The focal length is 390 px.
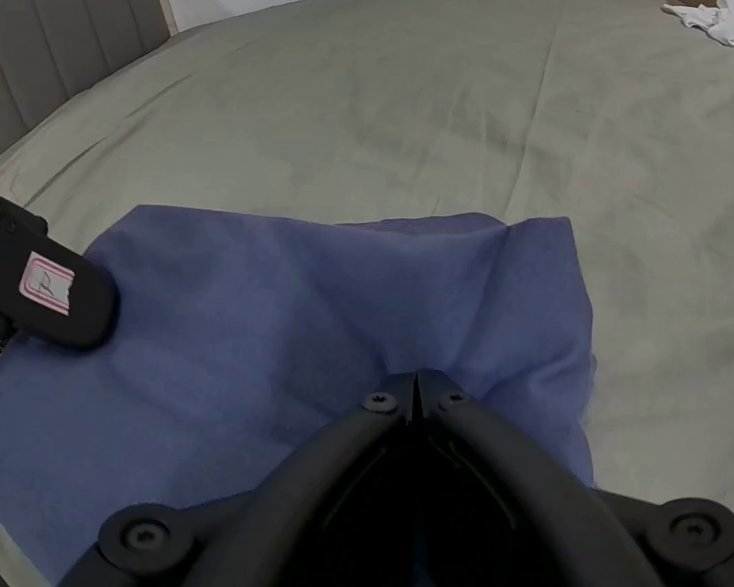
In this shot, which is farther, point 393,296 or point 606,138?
point 606,138

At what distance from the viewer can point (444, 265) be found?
13.1 cm

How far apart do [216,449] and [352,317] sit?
0.223ft

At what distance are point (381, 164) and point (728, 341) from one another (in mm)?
208

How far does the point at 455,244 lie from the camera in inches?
5.25

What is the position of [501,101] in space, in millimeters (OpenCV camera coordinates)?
(102, -145, 257)

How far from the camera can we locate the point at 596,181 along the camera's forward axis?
0.181m

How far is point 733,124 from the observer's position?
0.186 m

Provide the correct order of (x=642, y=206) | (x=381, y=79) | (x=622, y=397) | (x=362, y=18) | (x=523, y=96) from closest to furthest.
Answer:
1. (x=622, y=397)
2. (x=642, y=206)
3. (x=523, y=96)
4. (x=381, y=79)
5. (x=362, y=18)

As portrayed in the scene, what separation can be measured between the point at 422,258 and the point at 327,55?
1.276ft

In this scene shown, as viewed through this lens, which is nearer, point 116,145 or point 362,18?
point 116,145

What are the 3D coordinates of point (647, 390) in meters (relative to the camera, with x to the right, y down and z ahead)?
(0.096, 0.040, 0.112)

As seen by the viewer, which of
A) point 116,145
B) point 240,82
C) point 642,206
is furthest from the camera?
point 240,82

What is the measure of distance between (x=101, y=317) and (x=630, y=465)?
20.7cm

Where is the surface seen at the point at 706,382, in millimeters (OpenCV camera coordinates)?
(121, 41, 105)

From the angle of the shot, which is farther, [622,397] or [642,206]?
[642,206]

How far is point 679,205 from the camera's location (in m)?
0.156

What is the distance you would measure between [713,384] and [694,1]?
3.052 ft

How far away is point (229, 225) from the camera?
15.9cm

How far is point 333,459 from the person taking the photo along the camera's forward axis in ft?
0.240

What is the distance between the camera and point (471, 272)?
0.425ft

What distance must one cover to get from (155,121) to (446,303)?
0.420 metres

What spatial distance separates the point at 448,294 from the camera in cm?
12.9
